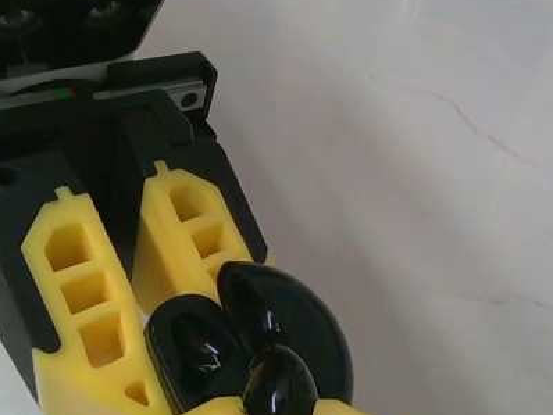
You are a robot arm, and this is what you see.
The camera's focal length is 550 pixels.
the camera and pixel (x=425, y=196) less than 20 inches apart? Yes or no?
yes
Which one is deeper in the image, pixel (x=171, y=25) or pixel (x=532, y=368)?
pixel (x=171, y=25)
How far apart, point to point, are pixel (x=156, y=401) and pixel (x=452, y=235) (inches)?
8.5 inches
